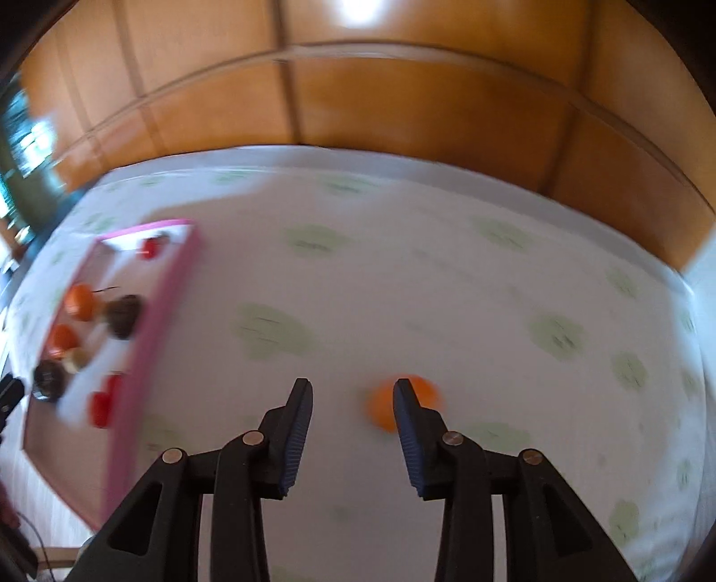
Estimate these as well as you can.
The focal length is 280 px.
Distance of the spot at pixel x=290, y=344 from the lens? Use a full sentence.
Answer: The distance from the camera to the spot at pixel x=290, y=344 is 19.3 cm.
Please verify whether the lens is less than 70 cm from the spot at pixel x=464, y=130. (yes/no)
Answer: yes
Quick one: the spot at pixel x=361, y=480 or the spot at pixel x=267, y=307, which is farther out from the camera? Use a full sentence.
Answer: Comparing the spot at pixel x=267, y=307 with the spot at pixel x=361, y=480, the object at greater depth is the spot at pixel x=267, y=307.
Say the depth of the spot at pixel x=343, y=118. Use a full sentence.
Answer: The spot at pixel x=343, y=118 sits 32.3 cm from the camera.
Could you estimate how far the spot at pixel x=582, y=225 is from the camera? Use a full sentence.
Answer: In camera coordinates, the spot at pixel x=582, y=225 has a depth of 26.1 cm.
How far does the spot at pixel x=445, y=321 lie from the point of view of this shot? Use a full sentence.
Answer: The distance from the camera to the spot at pixel x=445, y=321 comes out to 19.8 cm.
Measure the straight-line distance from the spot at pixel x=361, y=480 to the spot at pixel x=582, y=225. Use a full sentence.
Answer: The Euclidean distance from the spot at pixel x=361, y=480 to the spot at pixel x=582, y=225 measures 39.3 cm.
